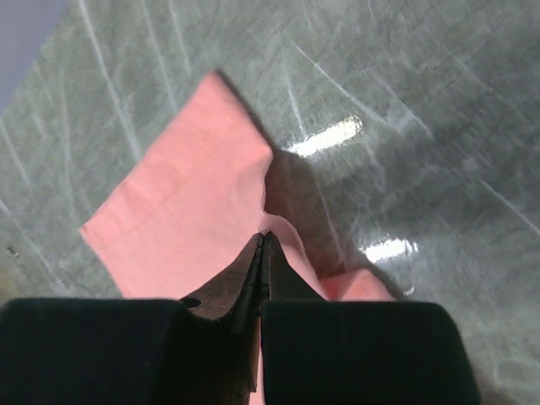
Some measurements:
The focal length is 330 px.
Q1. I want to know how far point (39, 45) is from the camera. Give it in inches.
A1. Estimated at 8 in.

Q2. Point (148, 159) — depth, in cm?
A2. The camera is 20 cm from point (148, 159).

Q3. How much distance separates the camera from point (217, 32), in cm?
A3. About 15 cm.

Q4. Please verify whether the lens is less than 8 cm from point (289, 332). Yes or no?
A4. Yes

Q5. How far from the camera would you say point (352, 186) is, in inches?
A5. Close to 6 in.

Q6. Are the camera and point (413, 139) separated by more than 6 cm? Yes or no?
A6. Yes

